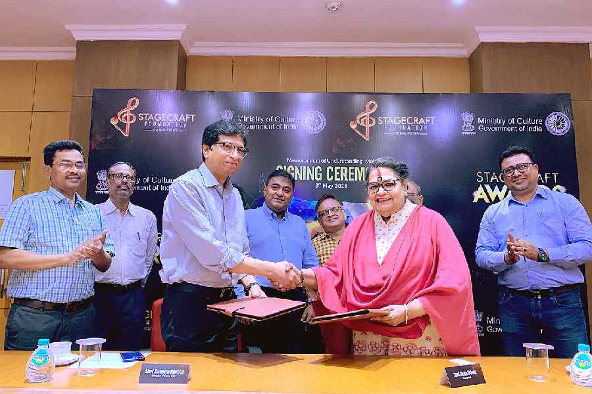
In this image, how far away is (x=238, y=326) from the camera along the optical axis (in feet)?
8.07

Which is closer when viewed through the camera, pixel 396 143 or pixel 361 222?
pixel 361 222

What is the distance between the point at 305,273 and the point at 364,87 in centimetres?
275

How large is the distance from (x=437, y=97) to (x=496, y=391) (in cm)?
277

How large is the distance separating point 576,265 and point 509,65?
199 centimetres

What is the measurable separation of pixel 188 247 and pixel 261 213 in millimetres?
1549

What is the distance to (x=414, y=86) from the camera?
4.62 metres

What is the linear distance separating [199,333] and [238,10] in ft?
9.80

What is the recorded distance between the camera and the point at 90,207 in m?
3.12

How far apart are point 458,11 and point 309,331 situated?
9.99ft

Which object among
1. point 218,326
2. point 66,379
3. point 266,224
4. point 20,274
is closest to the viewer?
point 66,379

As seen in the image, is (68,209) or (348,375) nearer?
(348,375)

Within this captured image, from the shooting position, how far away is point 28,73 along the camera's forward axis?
4926 mm

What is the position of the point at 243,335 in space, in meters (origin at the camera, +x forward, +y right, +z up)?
(3.41, -0.40, -1.04)

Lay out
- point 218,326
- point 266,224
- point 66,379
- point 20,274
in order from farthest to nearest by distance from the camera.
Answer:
point 266,224 > point 20,274 > point 218,326 > point 66,379

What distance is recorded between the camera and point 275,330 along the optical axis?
11.1ft

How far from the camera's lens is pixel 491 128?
377cm

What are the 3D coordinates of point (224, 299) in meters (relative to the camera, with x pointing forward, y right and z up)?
(2.33, -0.37, -0.53)

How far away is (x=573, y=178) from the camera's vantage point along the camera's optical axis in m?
3.67

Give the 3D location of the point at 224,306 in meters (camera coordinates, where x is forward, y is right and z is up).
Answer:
(2.03, -0.32, -0.49)

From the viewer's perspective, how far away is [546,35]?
432cm

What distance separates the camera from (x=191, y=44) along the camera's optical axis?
4.67 meters

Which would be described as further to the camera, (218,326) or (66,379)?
(218,326)
